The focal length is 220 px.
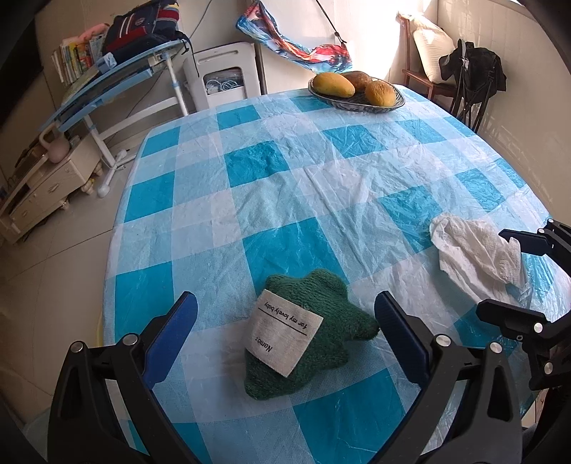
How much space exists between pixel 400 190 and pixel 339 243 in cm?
8.0

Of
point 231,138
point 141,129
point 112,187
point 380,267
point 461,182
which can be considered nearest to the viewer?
point 380,267

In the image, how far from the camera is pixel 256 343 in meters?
0.089

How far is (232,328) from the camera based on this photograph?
116 millimetres

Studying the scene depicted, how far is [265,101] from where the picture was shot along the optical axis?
0.288 metres

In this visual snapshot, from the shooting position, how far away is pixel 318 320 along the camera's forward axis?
0.290ft

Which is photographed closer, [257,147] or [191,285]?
[191,285]

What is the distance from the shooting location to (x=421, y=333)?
6.8 cm

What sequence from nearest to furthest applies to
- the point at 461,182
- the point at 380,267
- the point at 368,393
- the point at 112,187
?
the point at 368,393
the point at 380,267
the point at 461,182
the point at 112,187

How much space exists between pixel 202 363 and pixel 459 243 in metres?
0.191

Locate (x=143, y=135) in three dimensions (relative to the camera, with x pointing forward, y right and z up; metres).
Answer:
(1.166, -0.947, 0.651)

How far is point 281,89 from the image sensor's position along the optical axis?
1.019 m

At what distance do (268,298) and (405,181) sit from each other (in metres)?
0.157

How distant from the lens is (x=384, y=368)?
9.4 cm

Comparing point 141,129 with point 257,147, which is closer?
point 257,147

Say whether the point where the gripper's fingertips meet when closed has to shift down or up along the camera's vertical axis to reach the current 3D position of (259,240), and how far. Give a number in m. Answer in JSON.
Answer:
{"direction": "up", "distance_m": 0.029}

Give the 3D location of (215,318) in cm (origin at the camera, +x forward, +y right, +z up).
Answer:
(12.0, -4.1, -5.2)

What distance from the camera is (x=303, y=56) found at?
0.816m

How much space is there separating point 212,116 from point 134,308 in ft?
0.869

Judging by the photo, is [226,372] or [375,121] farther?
[375,121]

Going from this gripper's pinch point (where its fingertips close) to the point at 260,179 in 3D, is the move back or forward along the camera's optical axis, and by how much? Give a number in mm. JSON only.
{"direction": "forward", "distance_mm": 57}

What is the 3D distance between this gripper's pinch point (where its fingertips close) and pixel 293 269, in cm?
1.4

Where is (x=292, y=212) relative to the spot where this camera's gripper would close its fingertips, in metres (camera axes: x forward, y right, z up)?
(0.032, 0.006, 0.049)

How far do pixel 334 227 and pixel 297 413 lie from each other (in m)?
0.121

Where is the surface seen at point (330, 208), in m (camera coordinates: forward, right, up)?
(0.162, 0.035, 0.017)

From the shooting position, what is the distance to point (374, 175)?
0.180m

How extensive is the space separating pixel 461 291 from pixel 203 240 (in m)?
0.190
